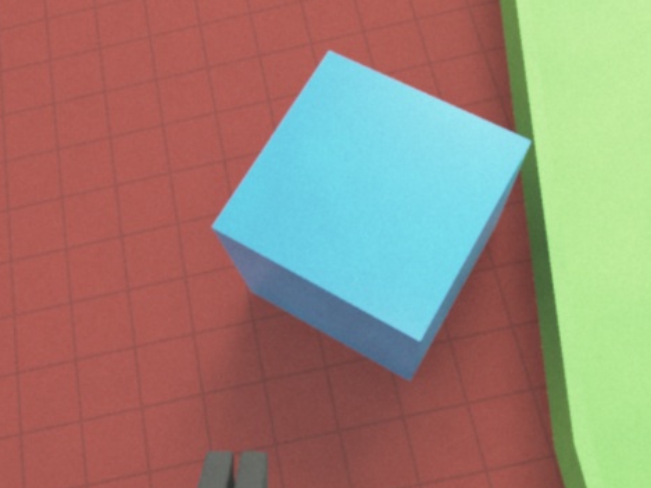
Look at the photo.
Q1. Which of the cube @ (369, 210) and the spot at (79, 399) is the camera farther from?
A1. The spot at (79, 399), it's more distant.

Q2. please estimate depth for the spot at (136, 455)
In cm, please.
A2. About 18.8 cm from the camera.

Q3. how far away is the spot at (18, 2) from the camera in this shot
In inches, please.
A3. Around 9.5 in.

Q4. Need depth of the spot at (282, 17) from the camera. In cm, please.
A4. About 23.2 cm from the camera.

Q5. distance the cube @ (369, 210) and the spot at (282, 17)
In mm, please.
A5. Just about 106 mm.

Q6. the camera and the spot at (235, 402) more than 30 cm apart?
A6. Nope

